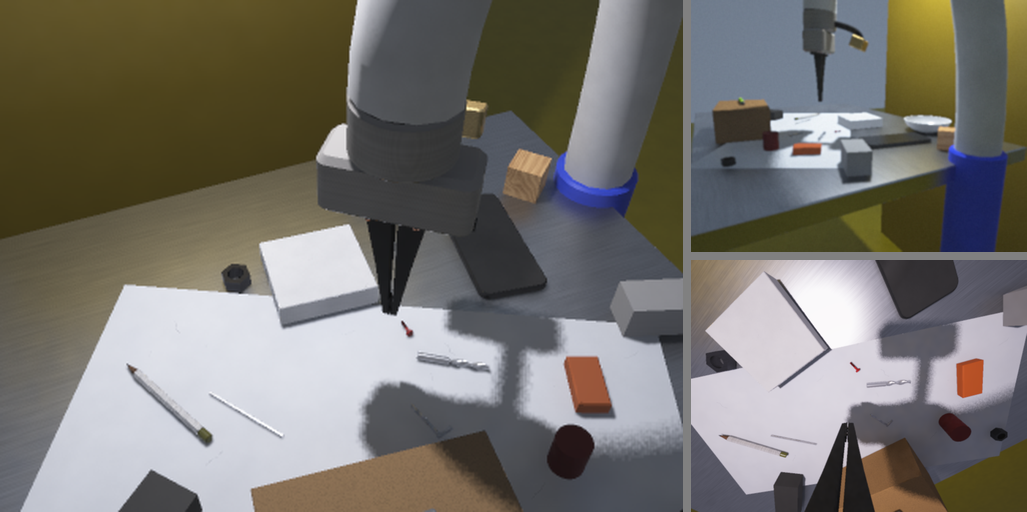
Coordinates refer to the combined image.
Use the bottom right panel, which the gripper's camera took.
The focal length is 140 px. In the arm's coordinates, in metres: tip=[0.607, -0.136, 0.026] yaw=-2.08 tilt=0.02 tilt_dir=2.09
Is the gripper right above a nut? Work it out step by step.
Nut: at (716, 361)
Spot straight below the gripper: (851, 394)
Error right in the image ≈ -0.179 m
Error up in the image ≈ 0.055 m
Image right, in the arm's axes = (cos(yaw), sin(yaw)) = (cos(-2.08), sin(-2.08)) = (-0.487, -0.873)
Image up, in the arm's axes = (-sin(yaw), cos(yaw)) = (0.873, -0.487)
Move = error right * image right + error up * image up = -0.179 * (-0.487, -0.873) + 0.055 * (0.873, -0.487) = (0.135, 0.129) m
Goal = tip + move = (0.607, -0.136) + (0.135, 0.129) = (0.742, -0.007) m
Distance to move = sqrt(0.135^2 + 0.129^2) = 0.187 m
Lined up (within 0.02 m)? 0.187 >= 0.02, so no
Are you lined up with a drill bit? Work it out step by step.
Drill bit: at (886, 383)
Spot straight below the gripper: (851, 394)
Error right in the image ≈ 0.052 m
Error up in the image ≈ 0.019 m
Image right, in the arm's axes = (cos(yaw), sin(yaw)) = (cos(-2.08), sin(-2.08)) = (-0.487, -0.873)
Image up, in the arm's axes = (-sin(yaw), cos(yaw)) = (0.873, -0.487)
Move = error right * image right + error up * image up = 0.052 * (-0.487, -0.873) + 0.019 * (0.873, -0.487) = (-0.009, -0.055) m
Goal = tip + move = (0.607, -0.136) + (-0.009, -0.055) = (0.598, -0.191) m
Distance to move = sqrt((-0.009)^2 + (-0.055)^2) = 0.056 m
Lined up (within 0.02 m)? 0.056 >= 0.02, so no
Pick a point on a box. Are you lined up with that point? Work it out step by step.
Box: at (898, 481)
Spot straight below the gripper: (851, 394)
Error right in the image ≈ 0.064 m
Error up in the image ≈ -0.100 m
Image right, in the arm's axes = (cos(yaw), sin(yaw)) = (cos(-2.08), sin(-2.08)) = (-0.487, -0.873)
Image up, in the arm's axes = (-sin(yaw), cos(yaw)) = (0.873, -0.487)
Move = error right * image right + error up * image up = 0.064 * (-0.487, -0.873) + (-0.100) * (0.873, -0.487) = (-0.118, -0.007) m
Goal = tip + move = (0.607, -0.136) + (-0.118, -0.007) = (0.489, -0.143) m
Distance to move = sqrt((-0.118)^2 + (-0.007)^2) = 0.118 m
Lined up (within 0.02 m)? 0.118 >= 0.02, so no
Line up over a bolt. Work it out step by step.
Bolt: at (854, 367)
Spot straight below the gripper: (851, 394)
Error right in the image ≈ 0.007 m
Error up in the image ≈ 0.043 m
Image right, in the arm's axes = (cos(yaw), sin(yaw)) = (cos(-2.08), sin(-2.08)) = (-0.487, -0.873)
Image up, in the arm's axes = (-sin(yaw), cos(yaw)) = (0.873, -0.487)
Move = error right * image right + error up * image up = 0.007 * (-0.487, -0.873) + 0.043 * (0.873, -0.487) = (0.034, -0.027) m
Goal = tip + move = (0.607, -0.136) + (0.034, -0.027) = (0.641, -0.163) m
Distance to move = sqrt(0.034^2 + (-0.027)^2) = 0.043 m
Lined up before moving (within 0.02 m)? 0.043 >= 0.02, so no
